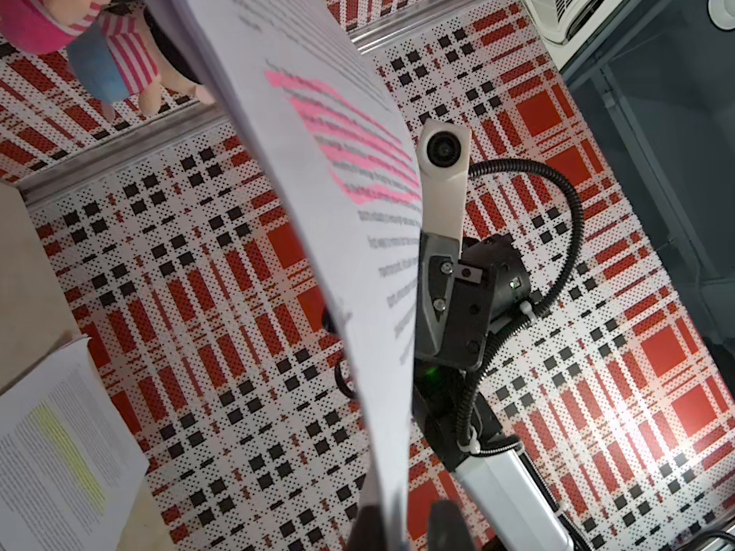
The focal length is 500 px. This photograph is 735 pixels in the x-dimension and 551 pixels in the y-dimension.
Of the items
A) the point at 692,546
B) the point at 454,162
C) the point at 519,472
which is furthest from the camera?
the point at 692,546

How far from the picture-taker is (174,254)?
2.903ft

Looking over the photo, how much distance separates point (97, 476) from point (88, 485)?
0.081ft

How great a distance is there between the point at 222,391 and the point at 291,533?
243 millimetres

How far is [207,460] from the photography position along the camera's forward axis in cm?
85.6

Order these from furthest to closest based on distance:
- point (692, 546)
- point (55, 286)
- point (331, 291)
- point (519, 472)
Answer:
point (692, 546) > point (55, 286) > point (519, 472) > point (331, 291)

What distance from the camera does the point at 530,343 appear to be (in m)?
0.877

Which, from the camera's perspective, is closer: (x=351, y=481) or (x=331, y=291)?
(x=331, y=291)

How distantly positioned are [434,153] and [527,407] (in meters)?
0.668

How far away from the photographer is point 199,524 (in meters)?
0.844

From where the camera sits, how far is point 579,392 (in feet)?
2.867

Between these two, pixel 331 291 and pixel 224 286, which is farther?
pixel 224 286

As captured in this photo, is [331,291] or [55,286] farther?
[55,286]

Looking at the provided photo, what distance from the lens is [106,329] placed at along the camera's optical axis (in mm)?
869

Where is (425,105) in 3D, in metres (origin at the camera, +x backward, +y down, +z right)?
(-0.913, -0.299, 0.110)

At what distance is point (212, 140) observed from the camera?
90.0cm

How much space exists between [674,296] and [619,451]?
0.939 ft

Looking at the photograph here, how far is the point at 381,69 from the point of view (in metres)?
0.916

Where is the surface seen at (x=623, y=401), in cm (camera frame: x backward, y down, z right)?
(-87.6, 20.9, 46.0)

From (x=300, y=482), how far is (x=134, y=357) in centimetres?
33.5

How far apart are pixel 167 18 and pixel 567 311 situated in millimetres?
907

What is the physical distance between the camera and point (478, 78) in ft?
3.023

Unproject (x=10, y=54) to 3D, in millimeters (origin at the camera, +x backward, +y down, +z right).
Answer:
(-622, -250, -426)
